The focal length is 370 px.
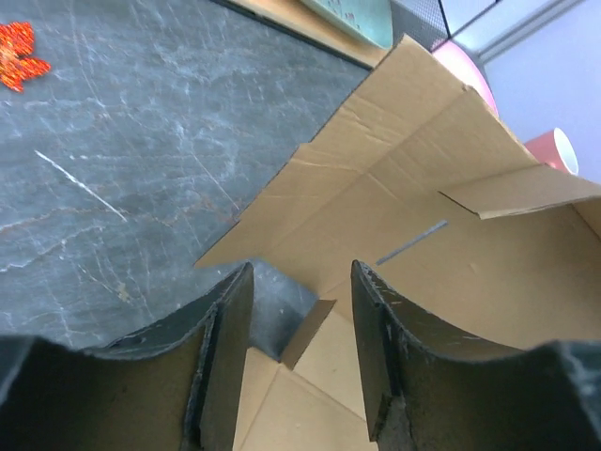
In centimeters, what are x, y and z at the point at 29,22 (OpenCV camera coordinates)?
(-18.9, -14.0, 25.0)

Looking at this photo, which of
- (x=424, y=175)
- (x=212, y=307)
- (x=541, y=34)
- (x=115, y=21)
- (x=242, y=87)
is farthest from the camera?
(x=541, y=34)

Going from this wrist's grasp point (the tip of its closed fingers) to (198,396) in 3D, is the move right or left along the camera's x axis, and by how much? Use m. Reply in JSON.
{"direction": "left", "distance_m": 0.021}

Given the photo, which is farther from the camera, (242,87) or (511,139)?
(242,87)

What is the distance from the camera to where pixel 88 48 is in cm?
26.9

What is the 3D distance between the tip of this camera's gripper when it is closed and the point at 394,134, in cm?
9.3

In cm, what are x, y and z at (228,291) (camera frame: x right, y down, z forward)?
(-2.4, 2.0, 11.3)

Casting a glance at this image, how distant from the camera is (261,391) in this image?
0.936ft

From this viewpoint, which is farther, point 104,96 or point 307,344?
point 307,344

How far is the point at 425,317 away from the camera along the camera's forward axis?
0.095 metres

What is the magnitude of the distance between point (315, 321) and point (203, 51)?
26.1 cm

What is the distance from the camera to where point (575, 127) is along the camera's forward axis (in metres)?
0.668

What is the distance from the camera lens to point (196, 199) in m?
0.287

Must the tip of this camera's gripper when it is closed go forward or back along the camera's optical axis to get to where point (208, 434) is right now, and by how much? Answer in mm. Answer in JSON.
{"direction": "back", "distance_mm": 64}

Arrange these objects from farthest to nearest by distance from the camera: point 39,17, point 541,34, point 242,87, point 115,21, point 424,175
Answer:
point 541,34 > point 242,87 > point 115,21 > point 39,17 > point 424,175

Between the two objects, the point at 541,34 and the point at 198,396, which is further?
the point at 541,34

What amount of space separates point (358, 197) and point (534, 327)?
0.155m

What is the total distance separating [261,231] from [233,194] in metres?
0.069

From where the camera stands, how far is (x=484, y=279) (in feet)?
0.822

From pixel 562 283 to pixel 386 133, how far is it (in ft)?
0.507

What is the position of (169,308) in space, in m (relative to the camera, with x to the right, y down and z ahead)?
(-0.093, 0.056, 0.251)

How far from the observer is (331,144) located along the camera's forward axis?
185mm

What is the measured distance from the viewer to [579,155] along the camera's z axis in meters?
0.660

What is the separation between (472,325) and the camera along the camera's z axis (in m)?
0.271

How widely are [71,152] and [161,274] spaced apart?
10.0 cm

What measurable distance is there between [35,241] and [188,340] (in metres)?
0.195

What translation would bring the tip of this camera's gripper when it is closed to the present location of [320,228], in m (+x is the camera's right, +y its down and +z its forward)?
(0.012, -0.017, 0.113)
